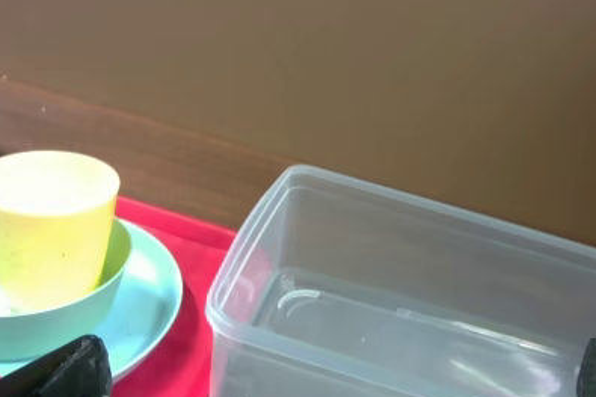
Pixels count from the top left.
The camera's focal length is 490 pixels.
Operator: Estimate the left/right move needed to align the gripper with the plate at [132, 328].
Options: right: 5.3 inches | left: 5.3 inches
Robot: left: 5.3 inches
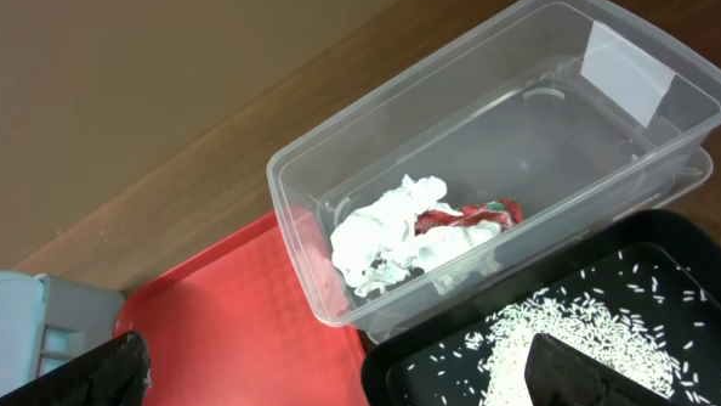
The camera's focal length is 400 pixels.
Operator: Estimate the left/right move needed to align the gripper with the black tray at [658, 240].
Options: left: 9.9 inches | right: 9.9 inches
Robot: right: 9.9 inches
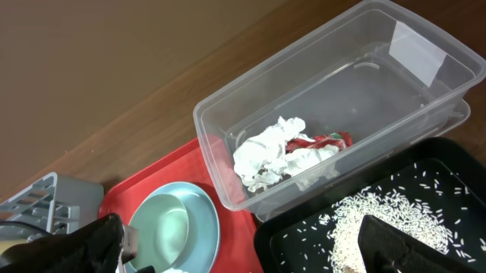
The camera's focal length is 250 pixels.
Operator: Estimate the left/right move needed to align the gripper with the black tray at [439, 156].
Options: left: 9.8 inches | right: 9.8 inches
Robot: right: 9.8 inches
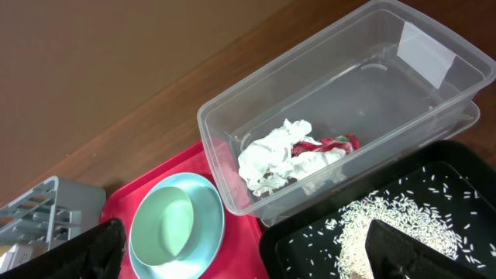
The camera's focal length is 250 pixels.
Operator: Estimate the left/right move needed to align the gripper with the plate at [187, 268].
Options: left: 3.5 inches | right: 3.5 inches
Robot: left: 3.5 inches
